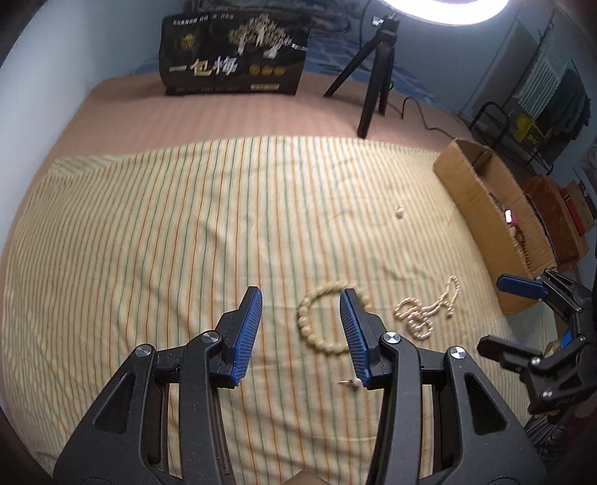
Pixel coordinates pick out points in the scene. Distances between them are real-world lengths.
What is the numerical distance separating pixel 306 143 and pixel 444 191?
0.690 feet

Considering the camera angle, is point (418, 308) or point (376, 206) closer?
point (418, 308)

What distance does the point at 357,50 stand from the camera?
760mm

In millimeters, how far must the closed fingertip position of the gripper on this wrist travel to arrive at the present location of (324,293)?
56

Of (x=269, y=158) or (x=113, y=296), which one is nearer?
(x=113, y=296)

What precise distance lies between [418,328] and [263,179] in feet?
0.688

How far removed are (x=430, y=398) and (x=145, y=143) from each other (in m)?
0.421

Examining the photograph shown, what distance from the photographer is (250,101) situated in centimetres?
31.3

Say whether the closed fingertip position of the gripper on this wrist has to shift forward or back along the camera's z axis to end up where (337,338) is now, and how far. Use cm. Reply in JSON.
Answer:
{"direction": "forward", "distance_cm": 3.4}

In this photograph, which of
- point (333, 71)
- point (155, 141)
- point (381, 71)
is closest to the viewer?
point (155, 141)

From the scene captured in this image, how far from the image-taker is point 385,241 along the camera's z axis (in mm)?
219

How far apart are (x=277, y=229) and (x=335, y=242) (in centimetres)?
5.3

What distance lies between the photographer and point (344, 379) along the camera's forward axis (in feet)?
0.485

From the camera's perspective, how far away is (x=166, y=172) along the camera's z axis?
210 millimetres

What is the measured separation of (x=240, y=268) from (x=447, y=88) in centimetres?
217.5

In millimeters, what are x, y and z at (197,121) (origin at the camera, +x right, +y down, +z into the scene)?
(-139, -157, 267)

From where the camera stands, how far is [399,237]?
0.225 metres

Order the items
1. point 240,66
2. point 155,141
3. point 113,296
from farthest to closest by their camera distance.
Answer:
point 240,66 → point 155,141 → point 113,296

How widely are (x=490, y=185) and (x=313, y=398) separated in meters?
0.462

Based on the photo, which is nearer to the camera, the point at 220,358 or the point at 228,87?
the point at 220,358

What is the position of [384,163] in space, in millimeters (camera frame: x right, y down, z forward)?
(116, -96, 285)

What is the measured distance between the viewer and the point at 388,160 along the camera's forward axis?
0.292m

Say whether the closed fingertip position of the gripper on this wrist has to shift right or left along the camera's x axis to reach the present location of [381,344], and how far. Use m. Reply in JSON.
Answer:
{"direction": "right", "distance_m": 0.030}

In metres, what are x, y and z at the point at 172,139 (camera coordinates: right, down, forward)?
(-0.158, -0.119, 0.239)

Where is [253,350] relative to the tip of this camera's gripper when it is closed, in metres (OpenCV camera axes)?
(-0.032, 0.048, 0.018)

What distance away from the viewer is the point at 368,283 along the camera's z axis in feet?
0.632

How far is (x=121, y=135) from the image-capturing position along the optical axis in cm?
22.9
